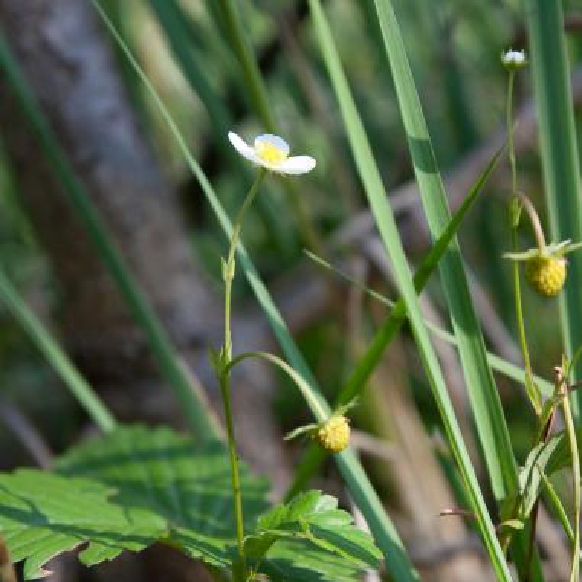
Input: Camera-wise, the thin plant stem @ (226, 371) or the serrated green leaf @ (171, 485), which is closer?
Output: Comparing how far the thin plant stem @ (226, 371) and the serrated green leaf @ (171, 485) are from the camera, the nearer is the thin plant stem.
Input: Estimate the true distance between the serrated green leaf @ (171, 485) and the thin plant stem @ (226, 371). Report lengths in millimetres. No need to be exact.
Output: The straight-line distance between the serrated green leaf @ (171, 485) and the thin plant stem @ (226, 371) is 96 mm.
